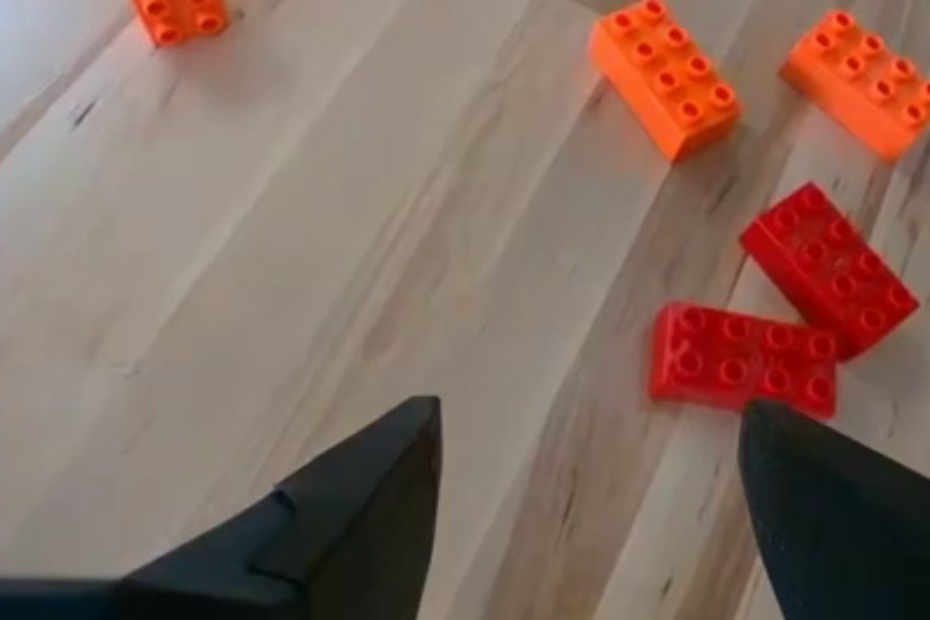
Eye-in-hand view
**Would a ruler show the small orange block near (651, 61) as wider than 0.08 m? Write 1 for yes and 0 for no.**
0

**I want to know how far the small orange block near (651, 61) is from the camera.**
It's roughly 0.307 m from the lens.

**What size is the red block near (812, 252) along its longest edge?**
It's 0.062 m long.

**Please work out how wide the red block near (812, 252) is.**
My estimate is 0.035 m.

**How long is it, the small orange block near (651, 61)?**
Probably 0.067 m.

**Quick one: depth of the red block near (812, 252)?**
I'd say 0.288 m.

